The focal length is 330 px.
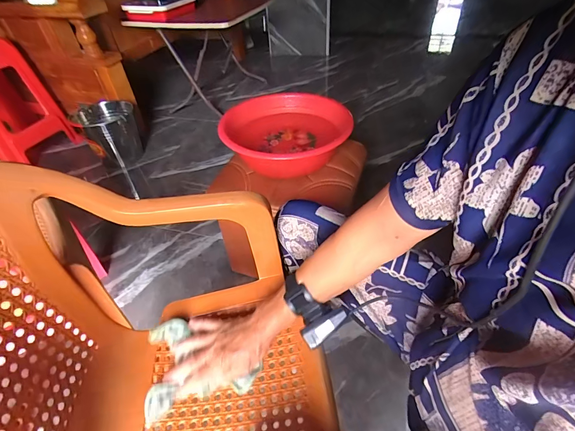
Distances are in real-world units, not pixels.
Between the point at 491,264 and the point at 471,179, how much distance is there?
0.228 feet

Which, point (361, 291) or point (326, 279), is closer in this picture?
point (326, 279)

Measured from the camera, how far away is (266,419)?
1.467 ft

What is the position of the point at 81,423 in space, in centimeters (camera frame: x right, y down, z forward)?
(-26.0, 26.3, 41.7)

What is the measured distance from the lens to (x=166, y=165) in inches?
60.28

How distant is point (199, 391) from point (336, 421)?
19.5 centimetres

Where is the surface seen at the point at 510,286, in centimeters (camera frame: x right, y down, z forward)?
(17.4, 5.6, 25.9)

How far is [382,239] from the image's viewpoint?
0.387 meters

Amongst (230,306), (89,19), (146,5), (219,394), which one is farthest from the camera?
(146,5)

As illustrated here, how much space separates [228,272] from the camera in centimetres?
103.0

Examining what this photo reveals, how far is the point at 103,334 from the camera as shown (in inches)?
18.90

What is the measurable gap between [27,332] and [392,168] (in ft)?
4.445

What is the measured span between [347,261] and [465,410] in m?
0.188

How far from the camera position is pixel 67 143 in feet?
5.713

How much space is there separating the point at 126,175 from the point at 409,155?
1307mm

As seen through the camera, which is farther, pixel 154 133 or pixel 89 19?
pixel 154 133

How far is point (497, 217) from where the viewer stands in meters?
0.274

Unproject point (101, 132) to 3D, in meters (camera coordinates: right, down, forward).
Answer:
(-0.787, -0.352, 1.396)

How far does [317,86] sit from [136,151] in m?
1.301

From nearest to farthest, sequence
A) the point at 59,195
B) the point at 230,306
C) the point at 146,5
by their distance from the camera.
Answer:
the point at 59,195 < the point at 230,306 < the point at 146,5

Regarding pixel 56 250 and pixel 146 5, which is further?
pixel 146 5

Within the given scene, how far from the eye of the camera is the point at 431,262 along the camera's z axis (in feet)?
1.665

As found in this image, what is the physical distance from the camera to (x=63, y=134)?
169.3cm
